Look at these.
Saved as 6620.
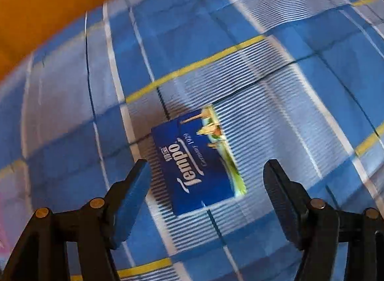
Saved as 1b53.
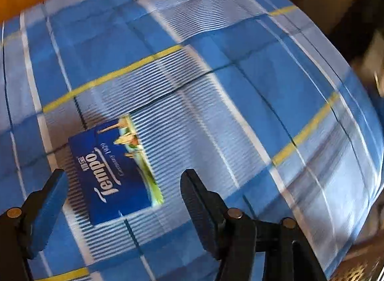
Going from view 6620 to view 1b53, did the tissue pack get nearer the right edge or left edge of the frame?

left edge

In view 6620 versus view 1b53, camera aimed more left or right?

left

